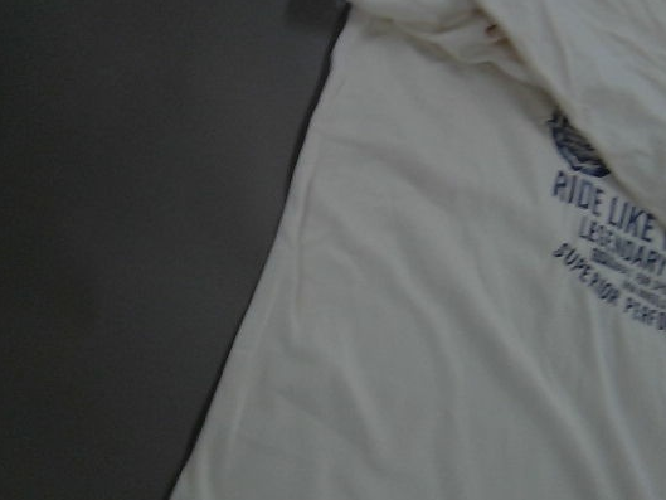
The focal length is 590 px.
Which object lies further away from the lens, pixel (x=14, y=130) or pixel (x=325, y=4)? Pixel (x=325, y=4).
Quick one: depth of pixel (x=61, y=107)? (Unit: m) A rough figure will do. 0.28 m.
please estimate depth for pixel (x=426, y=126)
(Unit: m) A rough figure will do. 0.34 m.
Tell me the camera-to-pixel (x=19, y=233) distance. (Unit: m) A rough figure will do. 0.27 m.
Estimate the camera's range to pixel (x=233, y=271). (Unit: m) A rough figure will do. 0.30 m.
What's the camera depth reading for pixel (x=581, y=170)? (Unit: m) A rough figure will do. 0.37 m.
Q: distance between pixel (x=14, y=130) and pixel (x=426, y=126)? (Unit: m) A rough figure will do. 0.21 m.
